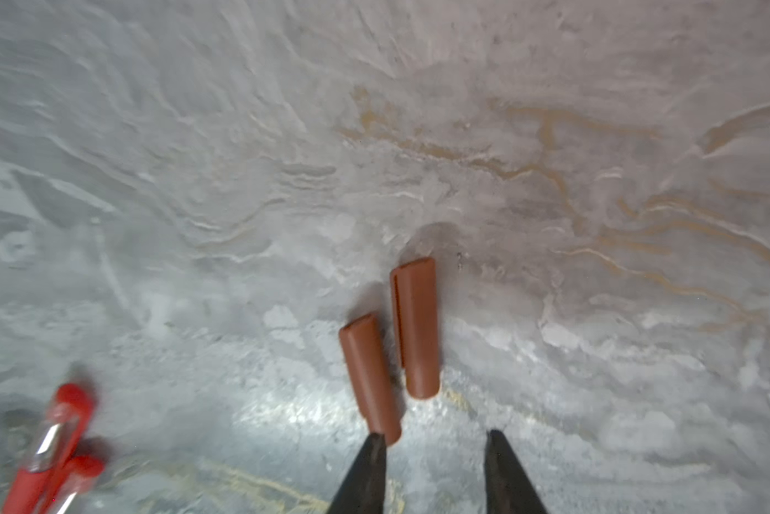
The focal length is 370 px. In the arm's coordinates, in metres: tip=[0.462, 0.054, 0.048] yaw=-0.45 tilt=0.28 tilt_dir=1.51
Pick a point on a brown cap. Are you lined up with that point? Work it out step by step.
Brown cap: pixel (413, 280)
Going straight down, the gripper lands at: (437, 395)
Gap right in the picture ≈ -0.006 m
Gap up in the picture ≈ 0.036 m
Picture right, in the arm's axes = (cos(yaw), sin(yaw)) = (cos(-0.45), sin(-0.45)) = (0.900, -0.435)
Picture up, in the arm's axes = (-sin(yaw), cos(yaw)) = (0.435, 0.900)
Move = gap right × picture right + gap up × picture up = -0.006 × (0.900, -0.435) + 0.036 × (0.435, 0.900) = (0.010, 0.035) m
Goal = tip + move = (0.462, 0.054) + (0.010, 0.035) = (0.472, 0.089) m
Length of the move = √(0.010² + 0.035²) = 0.036 m
Lined up (within 0.02 m)? 0.036 ≥ 0.02, so no
